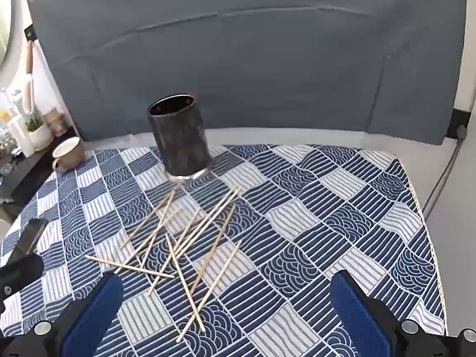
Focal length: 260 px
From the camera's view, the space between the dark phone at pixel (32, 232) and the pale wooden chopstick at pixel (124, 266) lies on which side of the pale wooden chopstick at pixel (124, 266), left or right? left
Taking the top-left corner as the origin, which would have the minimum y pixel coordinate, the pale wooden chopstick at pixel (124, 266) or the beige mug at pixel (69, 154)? the beige mug
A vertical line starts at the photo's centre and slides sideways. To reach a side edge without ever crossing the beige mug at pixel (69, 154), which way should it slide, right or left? right
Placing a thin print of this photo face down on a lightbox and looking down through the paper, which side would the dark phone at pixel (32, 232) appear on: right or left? right
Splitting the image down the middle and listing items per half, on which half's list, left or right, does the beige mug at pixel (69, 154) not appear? right
